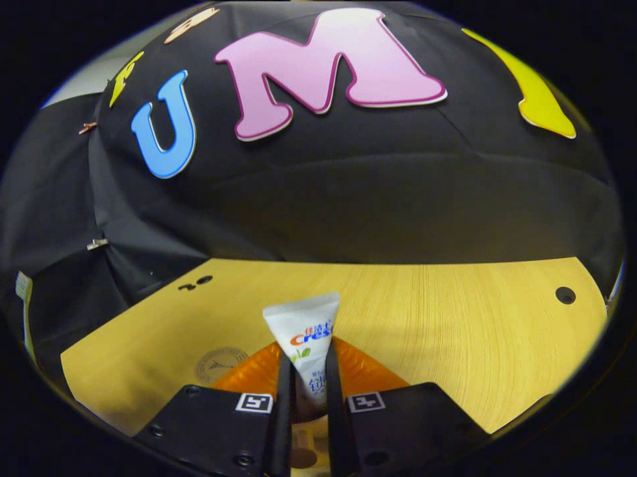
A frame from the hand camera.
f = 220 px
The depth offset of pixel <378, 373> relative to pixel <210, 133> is -27 centimetres.
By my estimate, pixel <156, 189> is 54 centimetres from the camera.
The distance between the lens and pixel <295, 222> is 43 centimetres.
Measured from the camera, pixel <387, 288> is 33 centimetres away.
